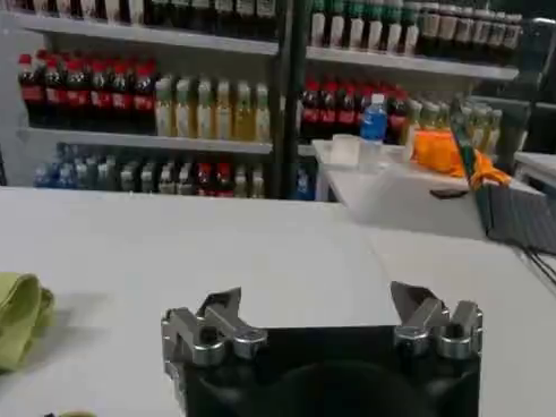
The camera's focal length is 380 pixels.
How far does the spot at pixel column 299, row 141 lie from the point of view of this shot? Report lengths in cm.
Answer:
140.2 cm.
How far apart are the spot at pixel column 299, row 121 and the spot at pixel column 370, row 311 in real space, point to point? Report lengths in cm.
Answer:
98.8 cm.
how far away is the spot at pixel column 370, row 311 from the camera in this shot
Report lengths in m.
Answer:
0.467 m.
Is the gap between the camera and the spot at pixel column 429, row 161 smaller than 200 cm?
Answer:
Yep.
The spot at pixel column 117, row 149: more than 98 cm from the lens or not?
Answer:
Yep.
